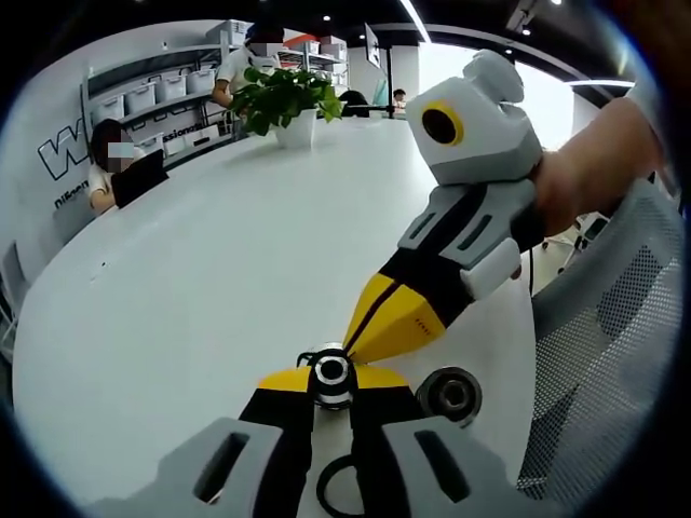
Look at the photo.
**Question:** How much distance separates the camera from the worktop at (216, 280)?
**Answer:** Maybe 214 mm.

**Question:** Tell me how far into the scene the small metal wheel at (332, 369) sits, measured from the camera.
**Answer:** I'd say 127 mm.

**Question:** depth from camera for the potted plant at (284, 100)
**Answer:** Roughly 534 mm from the viewpoint.

